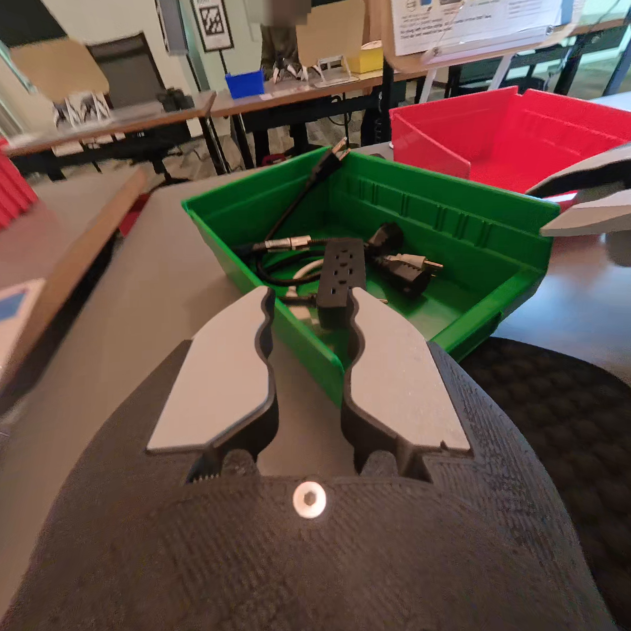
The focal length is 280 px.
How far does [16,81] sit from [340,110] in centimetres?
432.3

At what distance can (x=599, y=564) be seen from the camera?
0.451 ft

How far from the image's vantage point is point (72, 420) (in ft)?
0.820

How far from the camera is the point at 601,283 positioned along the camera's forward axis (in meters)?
0.281

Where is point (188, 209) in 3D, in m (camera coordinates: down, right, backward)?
(-0.119, -0.142, -0.306)

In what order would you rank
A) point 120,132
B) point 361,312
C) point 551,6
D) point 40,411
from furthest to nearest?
point 120,132, point 551,6, point 40,411, point 361,312

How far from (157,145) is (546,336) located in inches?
74.94

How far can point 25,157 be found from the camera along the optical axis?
4.731 feet

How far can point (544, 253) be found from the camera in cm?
22.1

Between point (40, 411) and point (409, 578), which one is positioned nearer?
point (409, 578)

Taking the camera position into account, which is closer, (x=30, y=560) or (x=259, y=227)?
(x=30, y=560)

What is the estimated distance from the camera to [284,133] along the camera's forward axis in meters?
3.318

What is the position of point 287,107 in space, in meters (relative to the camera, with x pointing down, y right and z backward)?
(-1.163, -0.157, -1.522)

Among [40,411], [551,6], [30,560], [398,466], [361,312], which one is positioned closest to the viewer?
[398,466]

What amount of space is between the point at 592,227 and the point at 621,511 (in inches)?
6.47

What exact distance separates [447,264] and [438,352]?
0.240 metres

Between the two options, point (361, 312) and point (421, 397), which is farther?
point (361, 312)

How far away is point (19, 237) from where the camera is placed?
41.8 centimetres

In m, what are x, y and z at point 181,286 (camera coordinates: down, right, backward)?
(-0.040, -0.180, -0.371)

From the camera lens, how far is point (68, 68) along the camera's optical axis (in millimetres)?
1347

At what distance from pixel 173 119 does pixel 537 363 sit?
179.9 cm

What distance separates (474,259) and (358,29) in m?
1.821

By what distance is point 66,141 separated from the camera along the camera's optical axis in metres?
1.376
